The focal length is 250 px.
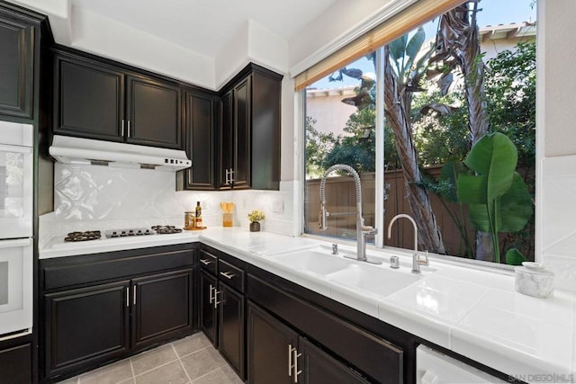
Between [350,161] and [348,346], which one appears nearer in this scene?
[348,346]

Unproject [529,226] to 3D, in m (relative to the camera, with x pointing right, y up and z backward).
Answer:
(1.11, -0.16, -1.12)

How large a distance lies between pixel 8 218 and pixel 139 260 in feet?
2.57

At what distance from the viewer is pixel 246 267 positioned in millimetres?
1595

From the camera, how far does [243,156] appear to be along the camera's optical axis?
2217 millimetres

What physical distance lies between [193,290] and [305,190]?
53.2 inches

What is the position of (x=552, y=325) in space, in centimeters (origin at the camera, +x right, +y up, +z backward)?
(75, -38, -69)

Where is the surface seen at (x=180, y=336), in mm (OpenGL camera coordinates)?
(-944, -1272, -2152)

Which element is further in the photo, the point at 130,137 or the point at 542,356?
the point at 130,137

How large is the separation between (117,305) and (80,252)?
48cm

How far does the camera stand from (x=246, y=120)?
7.15 feet

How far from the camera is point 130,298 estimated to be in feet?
6.22

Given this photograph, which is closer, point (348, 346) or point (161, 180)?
point (348, 346)

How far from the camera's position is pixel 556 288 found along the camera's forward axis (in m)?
0.95

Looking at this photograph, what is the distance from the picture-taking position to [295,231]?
7.14 ft

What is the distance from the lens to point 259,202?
2602 millimetres

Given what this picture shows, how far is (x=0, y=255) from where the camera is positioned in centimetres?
141

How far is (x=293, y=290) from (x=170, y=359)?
1.45 m

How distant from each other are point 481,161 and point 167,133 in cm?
244

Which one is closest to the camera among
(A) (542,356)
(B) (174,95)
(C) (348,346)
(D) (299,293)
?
(A) (542,356)

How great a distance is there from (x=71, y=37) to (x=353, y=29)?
206cm

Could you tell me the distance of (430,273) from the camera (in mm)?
1168

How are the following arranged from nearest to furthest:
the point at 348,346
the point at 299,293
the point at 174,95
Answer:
the point at 348,346, the point at 299,293, the point at 174,95
